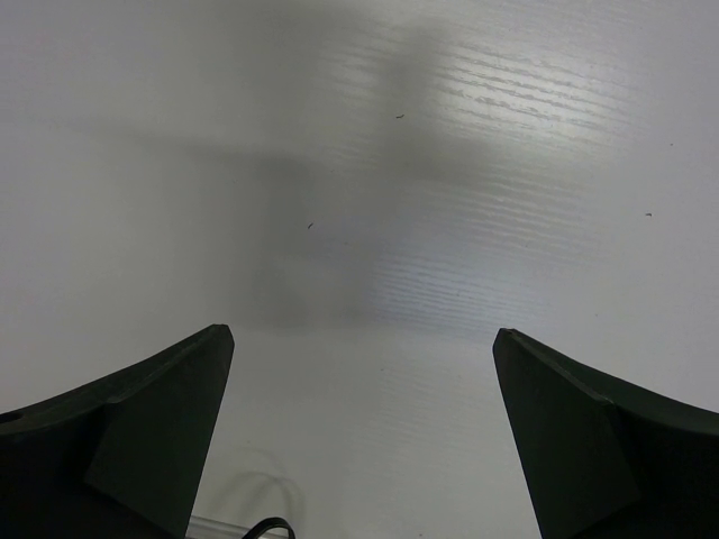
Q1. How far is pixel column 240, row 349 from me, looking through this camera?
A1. 25.3 cm.

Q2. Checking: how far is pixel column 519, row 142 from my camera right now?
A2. 19.5 cm.

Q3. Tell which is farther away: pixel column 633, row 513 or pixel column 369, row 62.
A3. Pixel column 369, row 62.

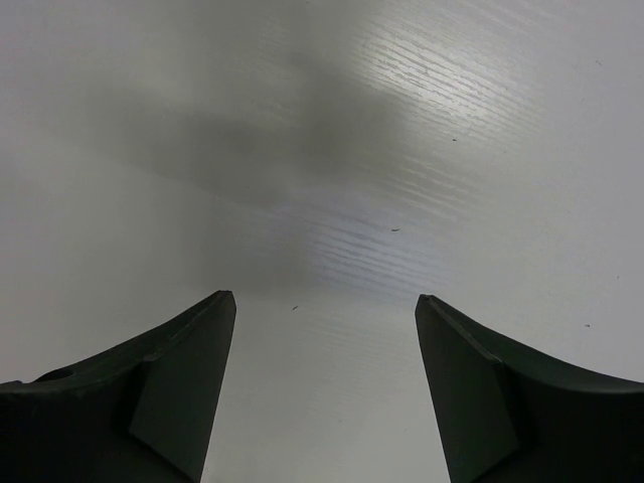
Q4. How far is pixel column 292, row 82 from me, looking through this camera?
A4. 15.9 cm.

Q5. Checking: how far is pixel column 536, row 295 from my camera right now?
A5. 20.5 cm.

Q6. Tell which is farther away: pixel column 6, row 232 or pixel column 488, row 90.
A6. Pixel column 6, row 232.

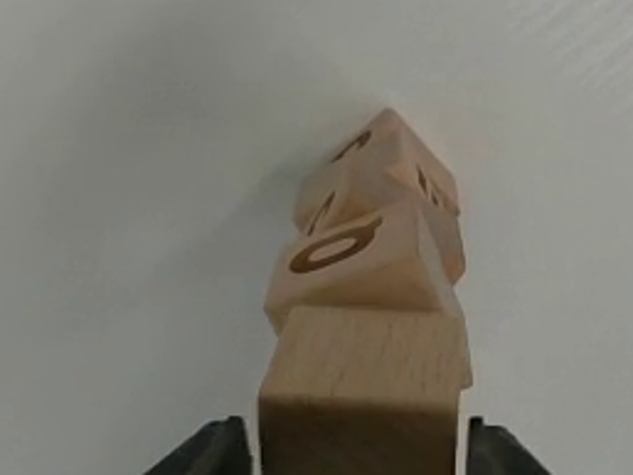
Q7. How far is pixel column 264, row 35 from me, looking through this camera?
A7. 27.2 cm.

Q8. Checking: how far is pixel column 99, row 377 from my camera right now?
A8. 31.7 cm.

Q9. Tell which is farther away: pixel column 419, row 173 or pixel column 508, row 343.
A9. Pixel column 508, row 343.

